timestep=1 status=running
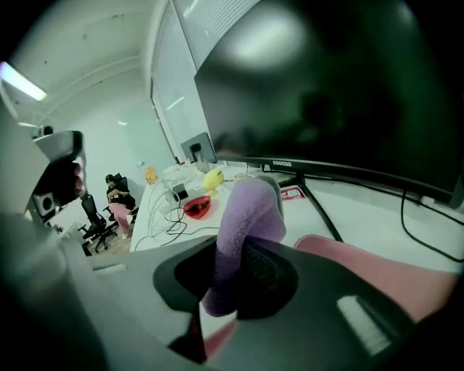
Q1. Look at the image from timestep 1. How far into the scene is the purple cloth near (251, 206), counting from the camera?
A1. The depth is 85mm.

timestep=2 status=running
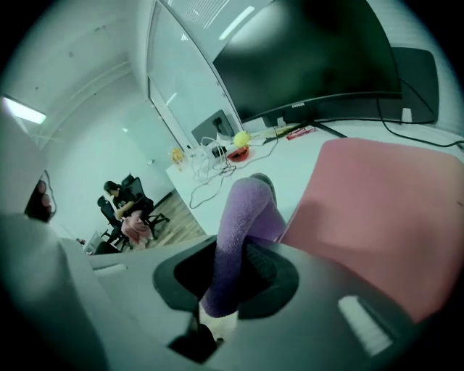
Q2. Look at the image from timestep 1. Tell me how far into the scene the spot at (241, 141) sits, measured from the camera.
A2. It's roughly 304mm from the lens.

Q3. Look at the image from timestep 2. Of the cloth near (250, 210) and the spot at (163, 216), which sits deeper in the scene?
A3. The spot at (163, 216).

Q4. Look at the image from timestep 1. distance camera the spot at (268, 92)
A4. Approximately 173mm.

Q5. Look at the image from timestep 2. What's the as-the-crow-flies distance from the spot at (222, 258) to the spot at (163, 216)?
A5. I'd say 2698mm.

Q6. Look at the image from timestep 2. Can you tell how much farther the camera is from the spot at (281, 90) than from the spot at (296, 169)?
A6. About 60mm.

